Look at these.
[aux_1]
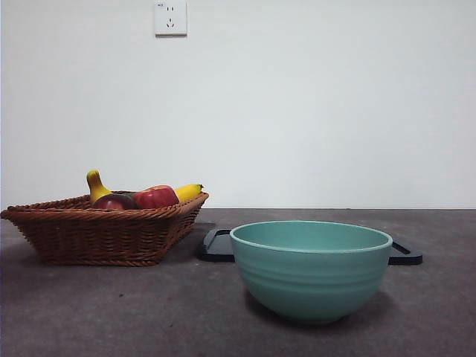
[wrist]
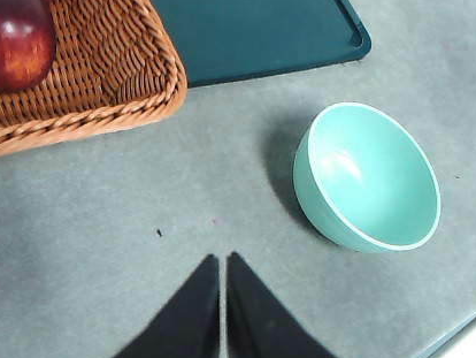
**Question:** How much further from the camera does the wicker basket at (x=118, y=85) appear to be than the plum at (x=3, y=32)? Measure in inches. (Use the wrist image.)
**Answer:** 3.0 inches.

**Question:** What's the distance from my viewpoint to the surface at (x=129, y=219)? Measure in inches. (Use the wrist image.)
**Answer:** 13.6 inches.

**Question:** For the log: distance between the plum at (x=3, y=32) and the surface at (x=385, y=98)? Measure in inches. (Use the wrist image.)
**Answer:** 14.7 inches.

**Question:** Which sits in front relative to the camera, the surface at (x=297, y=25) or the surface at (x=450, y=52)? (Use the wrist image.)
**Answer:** The surface at (x=297, y=25).

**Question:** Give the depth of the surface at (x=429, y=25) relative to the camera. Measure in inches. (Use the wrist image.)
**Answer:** 24.9 inches.

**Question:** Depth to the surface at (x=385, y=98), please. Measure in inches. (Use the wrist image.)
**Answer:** 20.8 inches.

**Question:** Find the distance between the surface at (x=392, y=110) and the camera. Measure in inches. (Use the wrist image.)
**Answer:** 20.7 inches.

